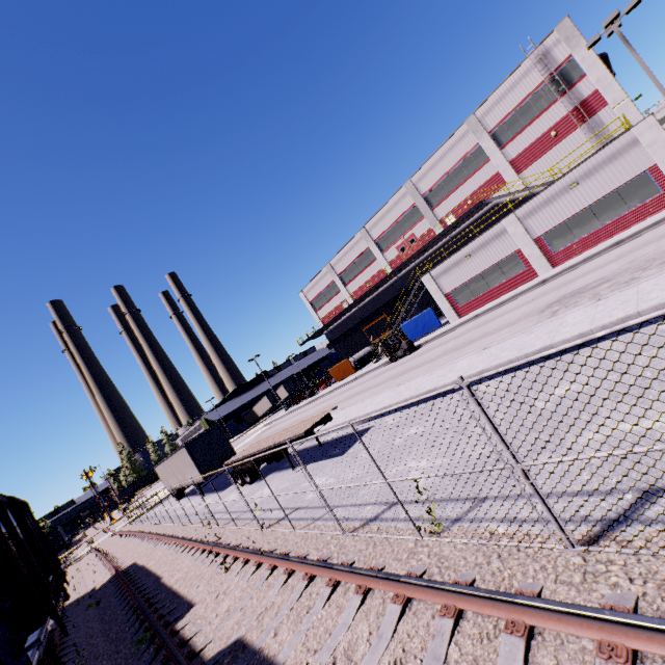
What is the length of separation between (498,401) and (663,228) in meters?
15.0

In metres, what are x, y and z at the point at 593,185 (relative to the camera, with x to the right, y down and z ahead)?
(16.37, -9.21, 20.83)

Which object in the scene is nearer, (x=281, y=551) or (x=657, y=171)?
(x=281, y=551)

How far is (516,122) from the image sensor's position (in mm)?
28609

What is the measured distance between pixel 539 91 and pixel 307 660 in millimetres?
37053

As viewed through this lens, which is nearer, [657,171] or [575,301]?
[575,301]

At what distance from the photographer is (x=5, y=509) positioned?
9.50 metres

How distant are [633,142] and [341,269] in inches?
1259

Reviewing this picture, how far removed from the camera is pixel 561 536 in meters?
3.78

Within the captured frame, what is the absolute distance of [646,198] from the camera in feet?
64.4

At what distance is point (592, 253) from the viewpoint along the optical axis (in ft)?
64.0

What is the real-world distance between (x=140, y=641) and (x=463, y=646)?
8.03 m

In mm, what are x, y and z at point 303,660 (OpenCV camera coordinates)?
(-363, 4159, 4219)

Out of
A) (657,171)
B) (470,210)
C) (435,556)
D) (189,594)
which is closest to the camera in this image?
(435,556)

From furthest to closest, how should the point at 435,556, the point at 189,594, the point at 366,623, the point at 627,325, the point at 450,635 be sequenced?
the point at 189,594 → the point at 435,556 → the point at 366,623 → the point at 450,635 → the point at 627,325

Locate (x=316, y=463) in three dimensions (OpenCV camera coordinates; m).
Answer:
(-0.70, 5.69, 14.40)

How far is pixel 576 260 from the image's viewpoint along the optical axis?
68.4ft

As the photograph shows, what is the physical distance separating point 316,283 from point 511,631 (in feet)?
161

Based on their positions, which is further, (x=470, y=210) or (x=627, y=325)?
(x=470, y=210)

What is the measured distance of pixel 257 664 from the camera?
15.1 ft

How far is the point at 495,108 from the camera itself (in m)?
29.1

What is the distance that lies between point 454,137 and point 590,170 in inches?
584

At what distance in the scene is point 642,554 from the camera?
120 inches
